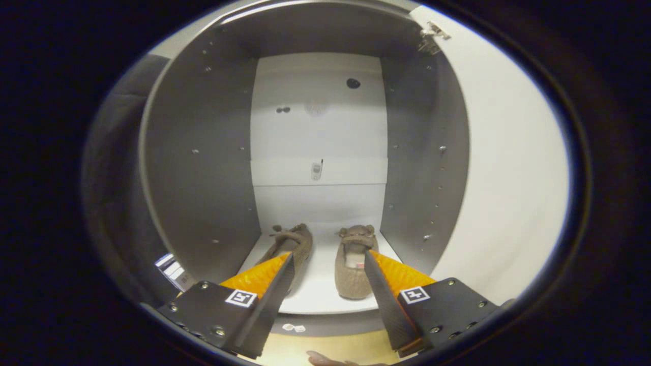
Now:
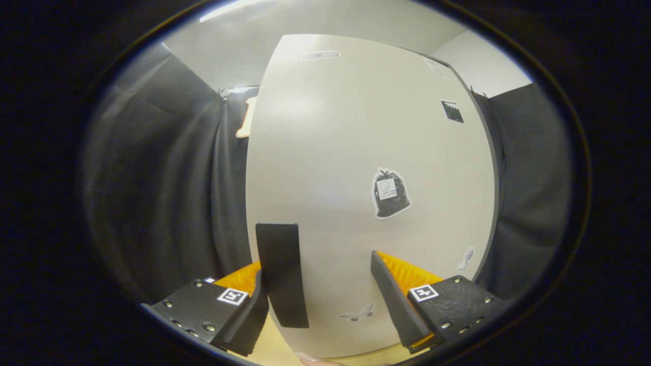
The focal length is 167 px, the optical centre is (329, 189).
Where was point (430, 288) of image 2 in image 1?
on the gripper
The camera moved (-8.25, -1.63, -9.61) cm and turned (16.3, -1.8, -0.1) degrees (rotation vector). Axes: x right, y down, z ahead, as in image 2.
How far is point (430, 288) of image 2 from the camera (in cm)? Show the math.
In image 1: it moves with the camera, so can't triangulate
Estimated depth ≈ 6.6 cm
